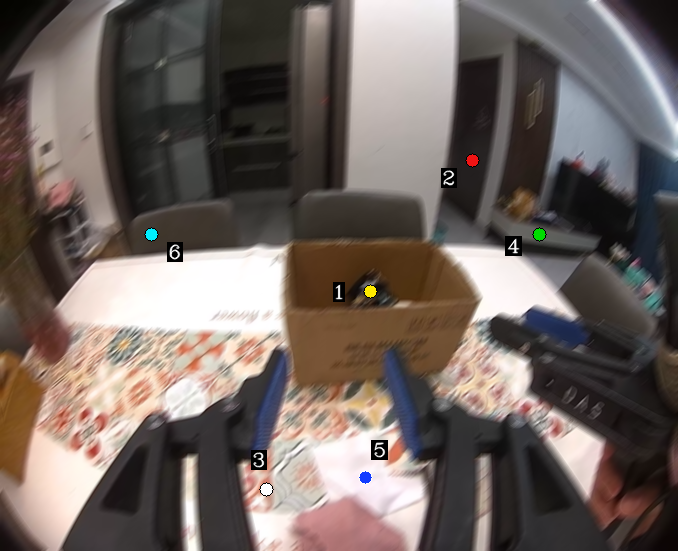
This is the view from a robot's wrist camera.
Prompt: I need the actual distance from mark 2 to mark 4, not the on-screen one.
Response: About 47.3 in.

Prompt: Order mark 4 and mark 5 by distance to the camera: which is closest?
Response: Mark 5.

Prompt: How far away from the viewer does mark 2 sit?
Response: About 101.1 in.

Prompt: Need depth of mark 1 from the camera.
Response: About 14.2 in.

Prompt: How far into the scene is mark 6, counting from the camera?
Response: About 24.9 in.

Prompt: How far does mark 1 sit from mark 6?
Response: About 27.0 in.

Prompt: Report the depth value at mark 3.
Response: About 9.1 in.

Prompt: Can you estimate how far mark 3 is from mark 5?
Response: About 4.6 in.

